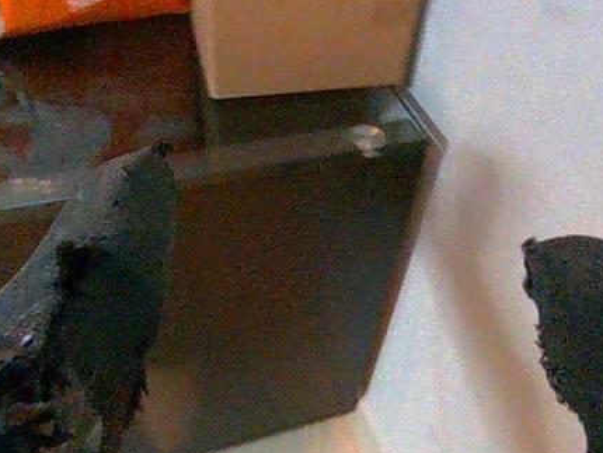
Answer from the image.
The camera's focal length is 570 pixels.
1. How far back from the lens is the point at 286,89? A rough figure will do. Tell me briefly.
The point at 286,89 is at a depth of 46 cm.
2. How far does the point at 526,260 lie from the point of view of this shot? A rough figure will do. Answer in a sentence.
The estimated depth of the point at 526,260 from the camera is 10 cm.
3. From the camera's point of view, is the point at 65,340 or the point at 457,225 farther away? Answer in a sentence.
Looking at the point at 457,225 and the point at 65,340, the one further back is the point at 457,225.
4. What's the z-distance of the point at 147,306 from the camera? A rough figure will do. Answer in a sentence.
The point at 147,306 appears at a camera distance of 8 cm.
5. Range to the point at 112,328? A rough figure will do. Answer in a sentence.
Looking through the camera, the point at 112,328 is about 7 cm away.
6. The point at 147,306 from the point at 286,89, distance? A rough figure will do. Answer in a sentence.
The point at 286,89 lies at a distance from the point at 147,306 of about 40 cm.
7. From the point at 112,328, how far is the point at 565,163? A rough figure will do. Answer in a sentence.
The distance of the point at 112,328 from the point at 565,163 is about 32 cm.
8. Checking: how far is the point at 526,260 from the point at 65,340? A rough figure will do. Answer in a sentence.
The actual distance between the point at 526,260 and the point at 65,340 is close to 8 cm.
